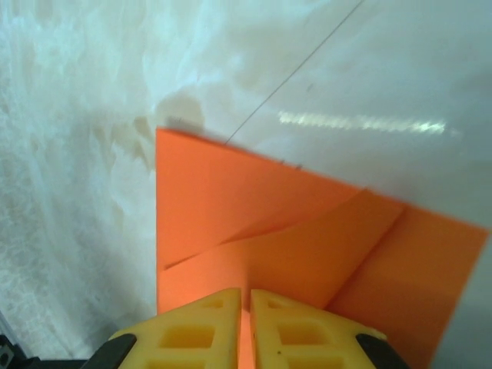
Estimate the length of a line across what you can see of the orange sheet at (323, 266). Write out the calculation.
Physical size ≈ 9.6 cm
Endpoints: (157, 218), (454, 304)
Apparent size = √((454 − 157)² + (304 − 218)²) = 309 px
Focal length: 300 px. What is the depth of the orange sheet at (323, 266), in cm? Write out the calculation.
Distance from the camera = focal length × physical size / apparent size = 300 × 9.6 / 309 = 9.3 cm
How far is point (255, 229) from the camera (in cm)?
8.8
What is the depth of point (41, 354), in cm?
30.5
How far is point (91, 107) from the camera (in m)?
0.139
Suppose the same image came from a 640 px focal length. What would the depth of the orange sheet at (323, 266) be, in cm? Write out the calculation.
Distance from the camera = focal length × physical size / apparent size = 640 × 9.6 / 309 = 19.9 cm
